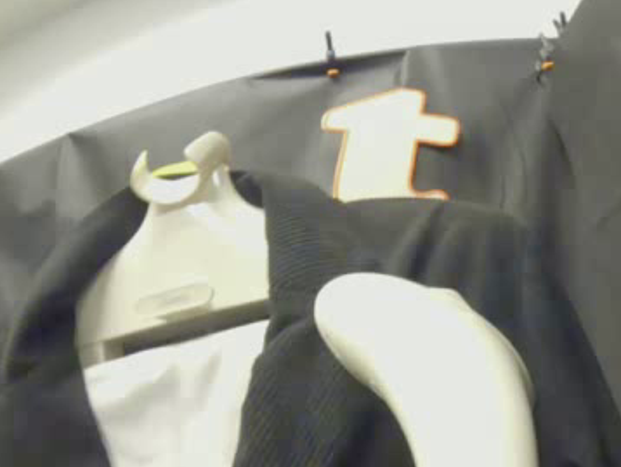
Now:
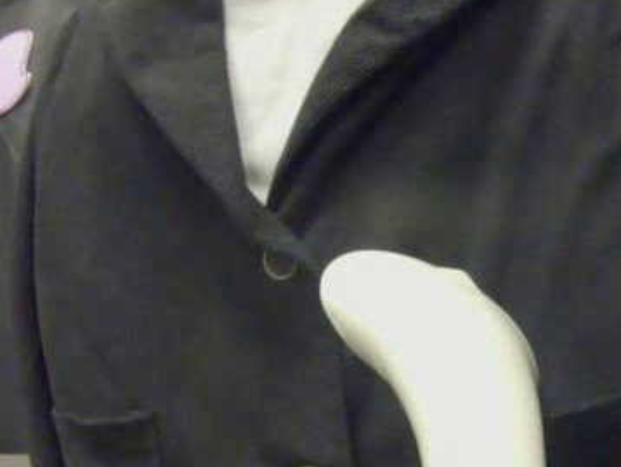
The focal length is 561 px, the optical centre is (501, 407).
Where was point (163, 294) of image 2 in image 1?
out of view
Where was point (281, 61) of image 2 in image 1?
out of view
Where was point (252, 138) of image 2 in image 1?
out of view
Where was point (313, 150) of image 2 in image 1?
out of view
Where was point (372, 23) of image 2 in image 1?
out of view
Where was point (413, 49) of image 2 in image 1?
out of view
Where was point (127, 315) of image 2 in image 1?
out of view
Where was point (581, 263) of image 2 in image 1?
out of view
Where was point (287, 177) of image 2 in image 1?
out of view
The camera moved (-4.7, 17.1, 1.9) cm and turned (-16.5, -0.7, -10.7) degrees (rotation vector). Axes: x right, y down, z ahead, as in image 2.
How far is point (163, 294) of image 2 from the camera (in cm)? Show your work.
In image 1: out of view, so can't triangulate
Depth: about 24.4 cm
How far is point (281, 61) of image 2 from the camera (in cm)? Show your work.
In image 1: out of view, so can't triangulate
Depth: about 23.3 cm
